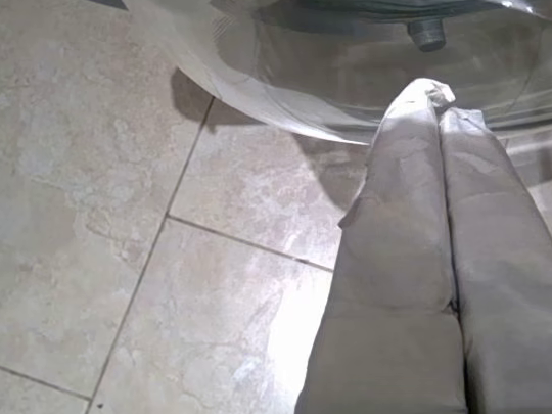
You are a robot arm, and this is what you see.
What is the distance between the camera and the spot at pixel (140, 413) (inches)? 30.0 inches
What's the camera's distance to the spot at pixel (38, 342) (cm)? 79.5 centimetres
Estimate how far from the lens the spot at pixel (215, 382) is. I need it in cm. 75.5 centimetres
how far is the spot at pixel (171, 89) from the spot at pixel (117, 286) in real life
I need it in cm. 23.9 centimetres
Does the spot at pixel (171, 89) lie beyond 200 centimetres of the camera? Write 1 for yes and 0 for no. 0
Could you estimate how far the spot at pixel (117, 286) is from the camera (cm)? 79.1 centimetres
